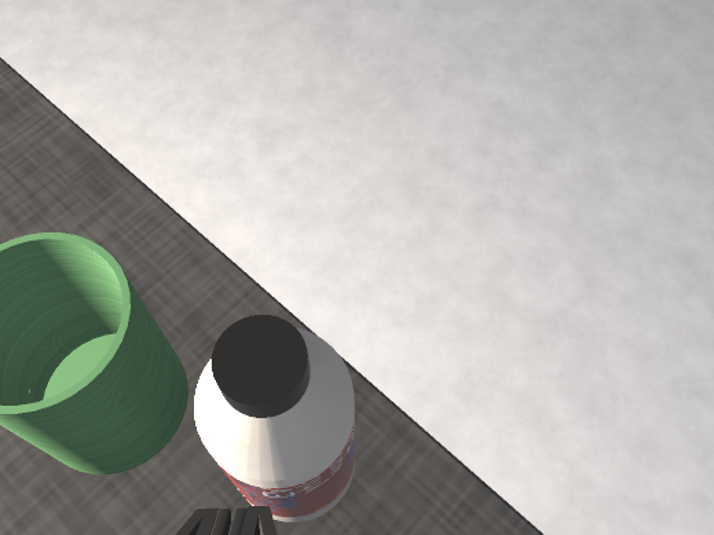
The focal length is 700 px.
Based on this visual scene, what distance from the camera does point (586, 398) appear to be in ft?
4.03

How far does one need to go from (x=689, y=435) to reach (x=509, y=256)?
0.44m

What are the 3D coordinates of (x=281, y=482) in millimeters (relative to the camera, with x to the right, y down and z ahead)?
(-26, 74, 241)

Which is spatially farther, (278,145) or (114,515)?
(278,145)

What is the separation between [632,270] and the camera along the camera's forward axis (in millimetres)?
1348

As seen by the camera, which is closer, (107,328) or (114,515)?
(114,515)

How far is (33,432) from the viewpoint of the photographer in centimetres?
26.3

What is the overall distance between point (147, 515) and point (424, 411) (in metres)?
0.93

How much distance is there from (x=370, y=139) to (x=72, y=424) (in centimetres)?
129.0

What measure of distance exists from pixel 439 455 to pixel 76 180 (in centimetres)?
26.1

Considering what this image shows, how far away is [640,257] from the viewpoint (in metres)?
1.36

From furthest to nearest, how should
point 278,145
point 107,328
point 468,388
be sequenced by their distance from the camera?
point 278,145, point 468,388, point 107,328

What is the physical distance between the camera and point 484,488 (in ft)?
1.07

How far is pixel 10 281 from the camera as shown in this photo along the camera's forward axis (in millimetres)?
289

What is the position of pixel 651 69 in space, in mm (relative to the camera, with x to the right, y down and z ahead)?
(663, -447, 1590)

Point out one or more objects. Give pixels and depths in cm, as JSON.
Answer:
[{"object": "bottle", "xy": [278, 417], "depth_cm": 22.4}, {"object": "mug", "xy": [47, 344], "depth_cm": 33.5}]

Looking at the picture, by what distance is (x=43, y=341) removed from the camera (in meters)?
0.33

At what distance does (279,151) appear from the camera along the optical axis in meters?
1.49
